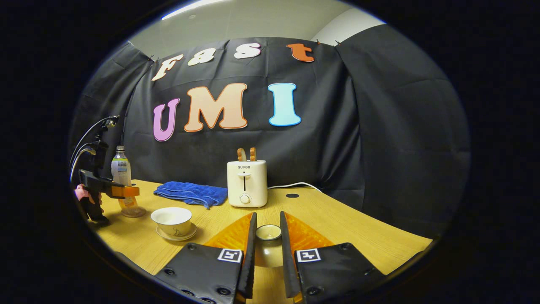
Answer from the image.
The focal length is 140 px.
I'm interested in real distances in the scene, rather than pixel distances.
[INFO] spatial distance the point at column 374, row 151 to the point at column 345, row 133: 205 millimetres
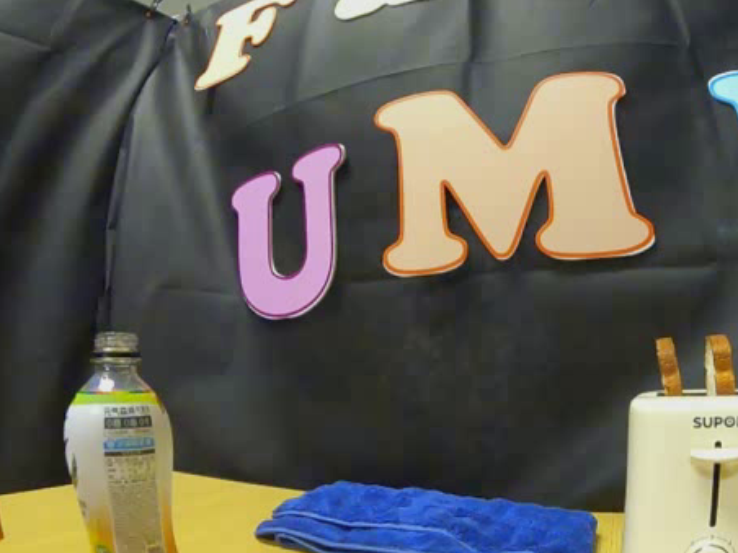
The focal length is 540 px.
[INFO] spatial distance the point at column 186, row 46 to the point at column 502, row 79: 985 millimetres
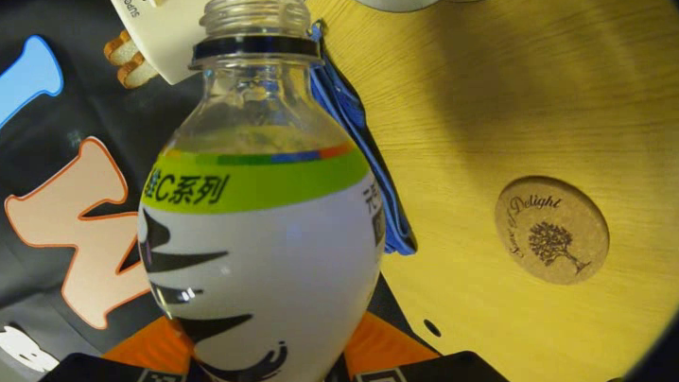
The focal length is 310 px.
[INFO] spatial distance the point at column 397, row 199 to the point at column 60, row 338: 966 millimetres
